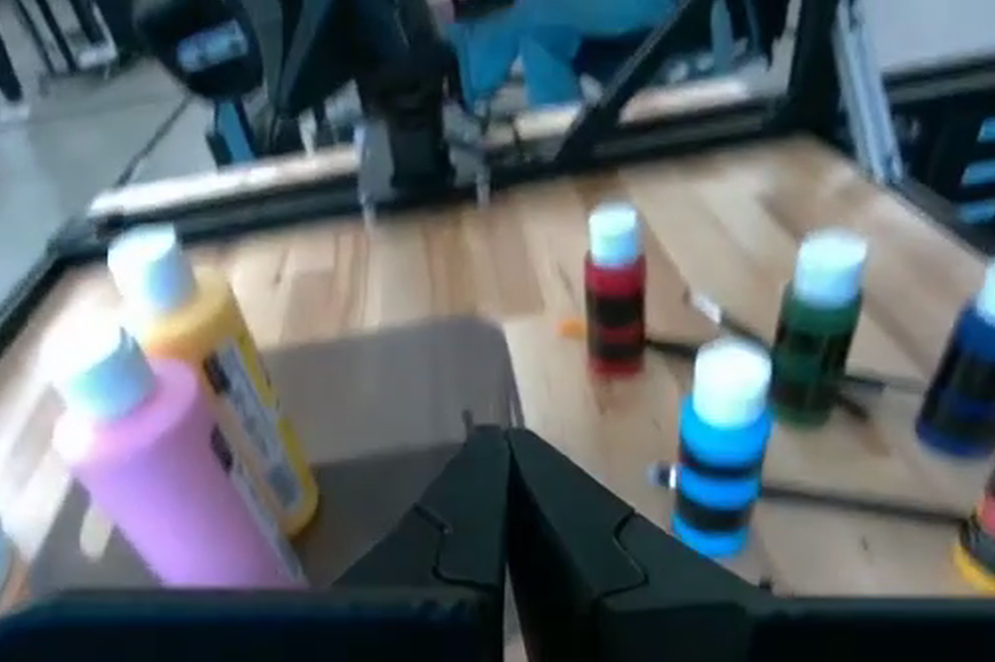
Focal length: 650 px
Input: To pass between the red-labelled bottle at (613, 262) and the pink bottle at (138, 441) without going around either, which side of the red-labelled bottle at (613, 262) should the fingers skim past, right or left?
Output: left
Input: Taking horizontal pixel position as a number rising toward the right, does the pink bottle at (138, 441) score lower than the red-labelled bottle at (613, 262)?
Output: yes
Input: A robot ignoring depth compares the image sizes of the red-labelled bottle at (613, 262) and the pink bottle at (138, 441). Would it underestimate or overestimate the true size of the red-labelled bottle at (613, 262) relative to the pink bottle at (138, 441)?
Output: underestimate
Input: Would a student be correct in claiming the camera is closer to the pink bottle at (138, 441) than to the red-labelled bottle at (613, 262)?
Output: yes
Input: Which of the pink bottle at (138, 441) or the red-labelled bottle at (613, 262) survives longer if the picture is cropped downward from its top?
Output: the pink bottle
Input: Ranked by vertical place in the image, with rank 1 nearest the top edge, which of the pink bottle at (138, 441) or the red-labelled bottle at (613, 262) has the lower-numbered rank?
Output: the red-labelled bottle
